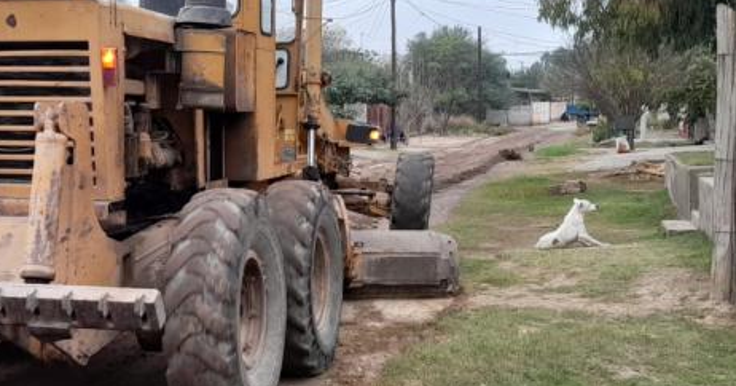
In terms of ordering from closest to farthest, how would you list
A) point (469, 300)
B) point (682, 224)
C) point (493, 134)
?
point (469, 300), point (682, 224), point (493, 134)

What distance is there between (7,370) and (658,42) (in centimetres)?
1434

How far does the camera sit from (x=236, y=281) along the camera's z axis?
532cm

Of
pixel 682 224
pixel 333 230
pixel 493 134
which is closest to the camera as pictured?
pixel 333 230

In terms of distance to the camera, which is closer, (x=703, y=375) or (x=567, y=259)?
(x=703, y=375)

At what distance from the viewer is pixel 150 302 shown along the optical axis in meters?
4.77

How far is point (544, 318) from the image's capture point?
840 cm

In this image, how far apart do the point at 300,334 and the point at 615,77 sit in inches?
1105

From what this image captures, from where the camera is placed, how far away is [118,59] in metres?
5.48

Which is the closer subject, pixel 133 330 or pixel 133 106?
pixel 133 330

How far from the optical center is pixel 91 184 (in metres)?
5.37

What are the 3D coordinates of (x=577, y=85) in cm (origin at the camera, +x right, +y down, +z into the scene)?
(764, -400, 4046)

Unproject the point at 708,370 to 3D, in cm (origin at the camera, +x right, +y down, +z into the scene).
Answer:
(211, 110, 711)

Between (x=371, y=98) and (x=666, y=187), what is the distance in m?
27.4

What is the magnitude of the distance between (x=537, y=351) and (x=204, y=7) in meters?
3.14

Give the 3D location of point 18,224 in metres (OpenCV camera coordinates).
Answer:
(-1.83, 0.17, 5.45)

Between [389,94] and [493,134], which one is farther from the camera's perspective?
[493,134]

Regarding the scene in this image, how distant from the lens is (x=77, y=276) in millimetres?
5221

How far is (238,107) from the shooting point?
6703mm

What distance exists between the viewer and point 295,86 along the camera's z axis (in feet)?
27.2

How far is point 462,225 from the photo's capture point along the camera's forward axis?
609 inches

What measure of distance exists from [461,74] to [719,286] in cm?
6325

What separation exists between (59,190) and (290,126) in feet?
11.2
